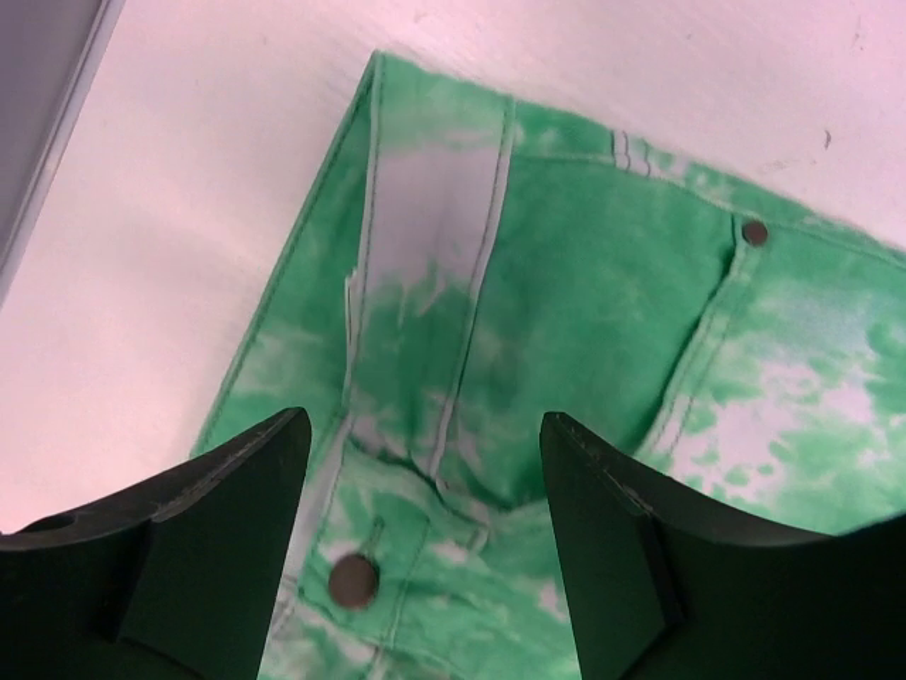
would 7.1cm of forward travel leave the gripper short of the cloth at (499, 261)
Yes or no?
No
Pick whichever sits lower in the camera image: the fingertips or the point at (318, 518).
The point at (318, 518)
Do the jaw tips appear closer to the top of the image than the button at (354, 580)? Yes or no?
Yes
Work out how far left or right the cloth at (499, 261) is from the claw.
Right by 2.1cm
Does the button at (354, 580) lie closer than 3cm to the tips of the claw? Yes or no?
No
